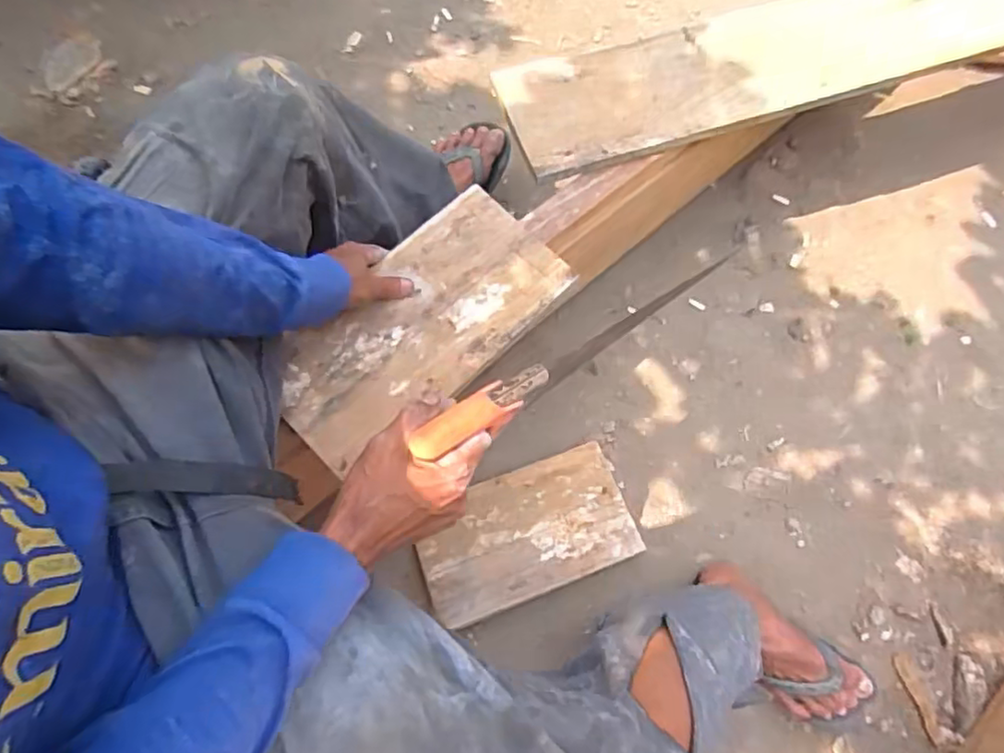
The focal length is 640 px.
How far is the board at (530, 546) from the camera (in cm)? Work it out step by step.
Opposite edges: (422, 575), (622, 493)
Physical size ≈ 30.6 cm
Size in pixels = √((622 - 422)² + (575 - 493)²) = 216 px
Distance from the camera = focal length × physical size / size in pixels = 640 × 30.6 / 216 = 90.7 cm
